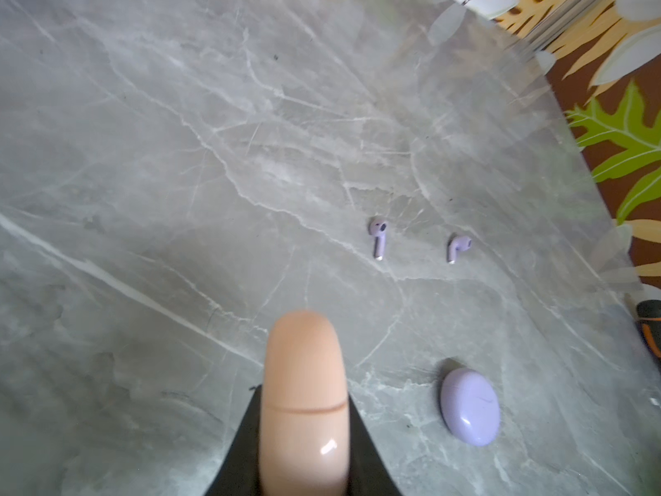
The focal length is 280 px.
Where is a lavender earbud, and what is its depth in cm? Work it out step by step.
Position in the image: (379, 224)
Endpoints: (374, 256), (379, 217)
Size in pixels = √((379 - 374)² + (256 - 217)²) = 39 px
Actual size ≈ 3.2 cm
Distance from the camera = focal length × actual size / size in pixels = 280 × 3.2 / 39 = 23.0 cm
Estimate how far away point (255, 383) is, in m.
0.167
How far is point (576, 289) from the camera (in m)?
0.360
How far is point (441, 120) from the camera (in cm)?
34.8
